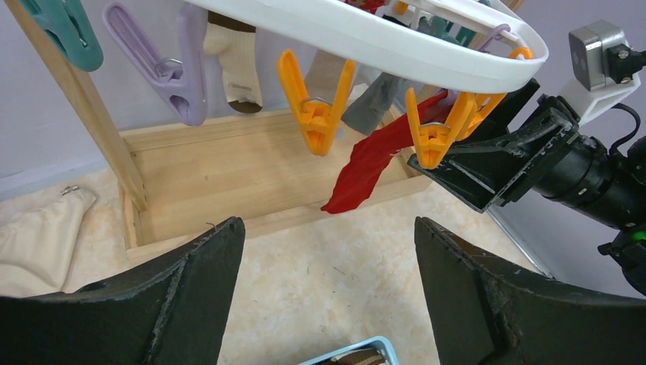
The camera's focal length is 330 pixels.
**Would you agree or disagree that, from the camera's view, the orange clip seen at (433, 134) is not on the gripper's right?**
Disagree.

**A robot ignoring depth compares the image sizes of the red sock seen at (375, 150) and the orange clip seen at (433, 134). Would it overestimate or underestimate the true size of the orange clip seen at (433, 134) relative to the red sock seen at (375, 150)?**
Overestimate.

